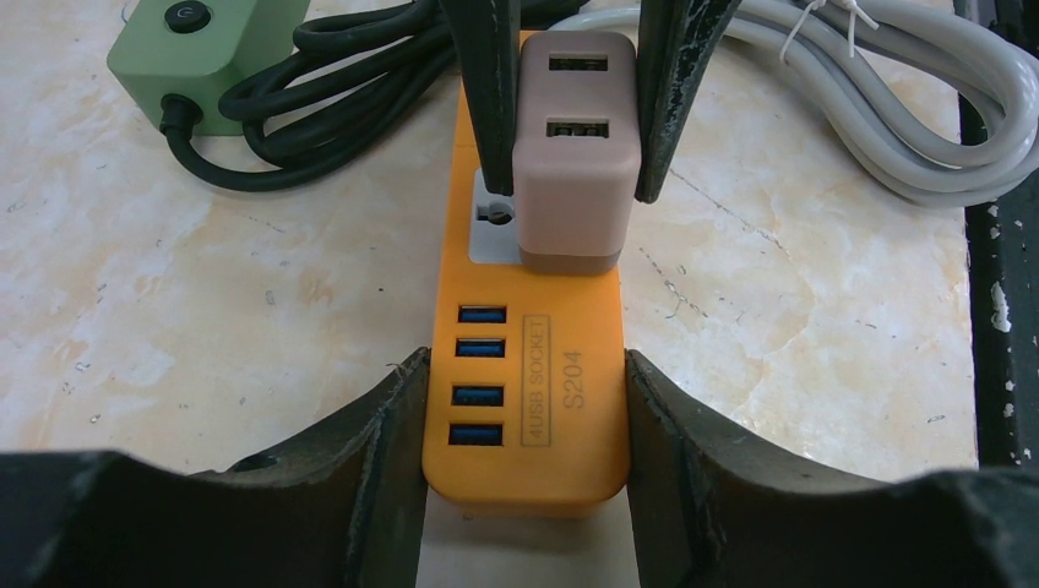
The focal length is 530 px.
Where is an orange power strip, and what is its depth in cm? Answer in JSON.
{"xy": [525, 447], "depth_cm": 12.1}
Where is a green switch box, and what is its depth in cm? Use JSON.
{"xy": [192, 45], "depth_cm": 18.9}
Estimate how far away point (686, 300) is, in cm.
17.3
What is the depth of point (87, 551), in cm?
3.4
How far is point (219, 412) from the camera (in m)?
0.156
